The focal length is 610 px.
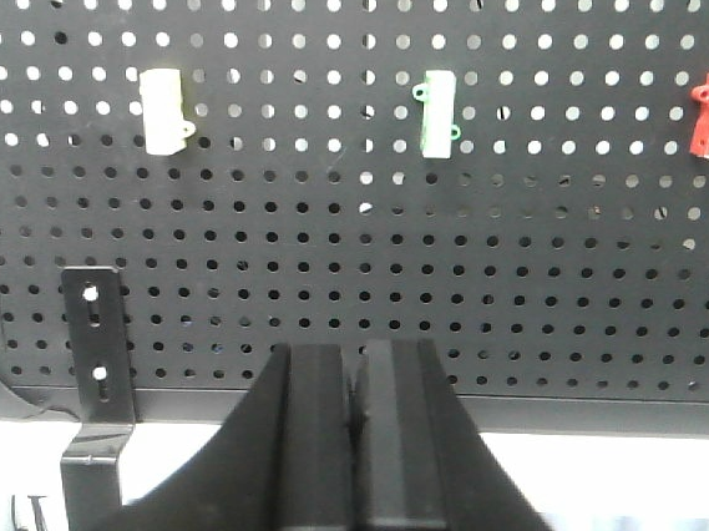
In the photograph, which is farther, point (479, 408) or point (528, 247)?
point (479, 408)

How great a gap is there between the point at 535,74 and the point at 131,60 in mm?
188

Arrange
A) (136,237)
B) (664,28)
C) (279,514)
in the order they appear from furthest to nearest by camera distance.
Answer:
(136,237), (664,28), (279,514)

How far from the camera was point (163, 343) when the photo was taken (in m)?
0.333

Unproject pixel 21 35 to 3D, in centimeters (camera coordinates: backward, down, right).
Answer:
(-27.8, -10.6, -15.3)

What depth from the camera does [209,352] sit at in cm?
33.5

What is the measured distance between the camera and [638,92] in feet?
0.934

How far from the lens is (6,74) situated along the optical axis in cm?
28.5

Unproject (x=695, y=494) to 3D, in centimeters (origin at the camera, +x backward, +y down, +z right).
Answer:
(-32.6, 11.7, 17.5)

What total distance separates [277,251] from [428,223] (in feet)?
0.255

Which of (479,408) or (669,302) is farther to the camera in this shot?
(479,408)

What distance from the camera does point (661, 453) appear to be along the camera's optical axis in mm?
337

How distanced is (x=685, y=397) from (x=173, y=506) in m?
0.337

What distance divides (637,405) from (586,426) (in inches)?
1.15

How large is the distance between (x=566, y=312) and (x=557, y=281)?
1.8cm

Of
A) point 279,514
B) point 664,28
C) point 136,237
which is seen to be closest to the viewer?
point 279,514

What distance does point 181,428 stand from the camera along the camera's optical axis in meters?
0.349

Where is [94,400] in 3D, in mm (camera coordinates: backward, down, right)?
(-341, 73, -142)

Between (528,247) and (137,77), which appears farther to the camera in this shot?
(528,247)

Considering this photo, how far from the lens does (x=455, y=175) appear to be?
0.300m

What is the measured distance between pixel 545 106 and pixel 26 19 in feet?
0.797

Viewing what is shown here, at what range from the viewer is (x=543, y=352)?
337 millimetres

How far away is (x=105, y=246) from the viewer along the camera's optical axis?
314mm
